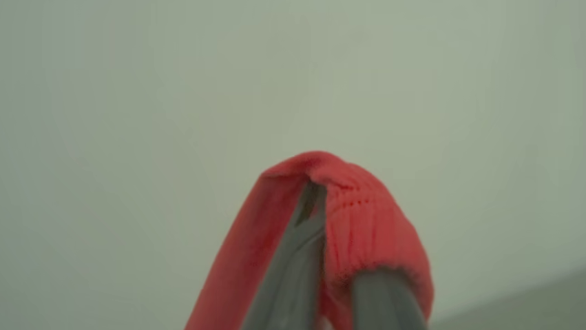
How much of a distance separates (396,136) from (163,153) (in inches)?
12.16

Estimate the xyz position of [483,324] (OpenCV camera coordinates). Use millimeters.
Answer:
(287, 245, 465)

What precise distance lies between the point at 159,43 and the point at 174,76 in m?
0.04

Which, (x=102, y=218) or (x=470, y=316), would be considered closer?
(x=102, y=218)

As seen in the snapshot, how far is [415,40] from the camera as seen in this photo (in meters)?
0.45

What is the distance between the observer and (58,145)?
1.344 ft

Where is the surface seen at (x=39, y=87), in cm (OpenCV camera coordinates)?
(-26.8, -8.3, 39.6)

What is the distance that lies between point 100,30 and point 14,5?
0.266 ft

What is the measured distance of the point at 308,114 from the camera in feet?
1.48

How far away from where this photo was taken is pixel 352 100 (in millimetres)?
456

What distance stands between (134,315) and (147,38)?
0.34 m

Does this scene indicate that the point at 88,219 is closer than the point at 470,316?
Yes

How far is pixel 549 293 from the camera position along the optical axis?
1.691 ft

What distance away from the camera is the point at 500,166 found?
517mm

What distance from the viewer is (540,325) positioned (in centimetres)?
43.8

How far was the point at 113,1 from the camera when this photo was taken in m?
0.39

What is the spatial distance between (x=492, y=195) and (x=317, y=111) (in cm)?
33.7

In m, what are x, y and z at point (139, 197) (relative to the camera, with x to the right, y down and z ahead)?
(-0.181, 0.039, 0.435)

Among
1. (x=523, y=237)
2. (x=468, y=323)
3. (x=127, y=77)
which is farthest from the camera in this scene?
(x=523, y=237)

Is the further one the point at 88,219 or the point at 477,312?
the point at 477,312

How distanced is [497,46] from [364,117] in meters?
0.25

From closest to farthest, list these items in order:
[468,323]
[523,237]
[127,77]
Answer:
[127,77] → [468,323] → [523,237]

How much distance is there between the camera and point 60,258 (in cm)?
43.1
